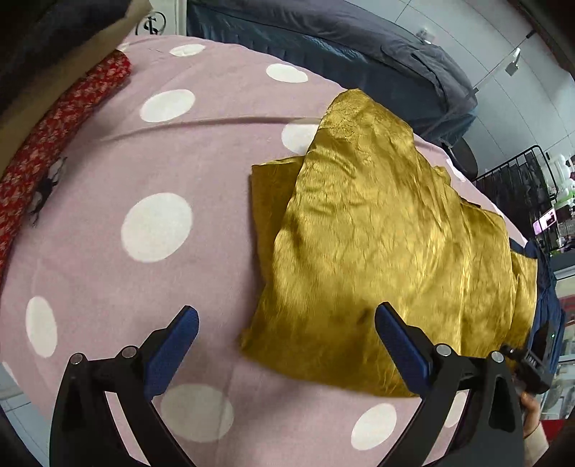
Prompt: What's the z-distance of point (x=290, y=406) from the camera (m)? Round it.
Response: 0.17

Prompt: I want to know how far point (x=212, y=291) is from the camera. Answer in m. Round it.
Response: 0.18

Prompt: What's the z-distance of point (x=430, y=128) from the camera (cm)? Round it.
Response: 61

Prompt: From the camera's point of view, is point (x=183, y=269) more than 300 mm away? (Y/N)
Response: N.

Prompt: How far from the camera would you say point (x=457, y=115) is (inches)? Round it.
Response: 21

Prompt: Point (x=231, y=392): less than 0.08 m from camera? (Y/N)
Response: N.

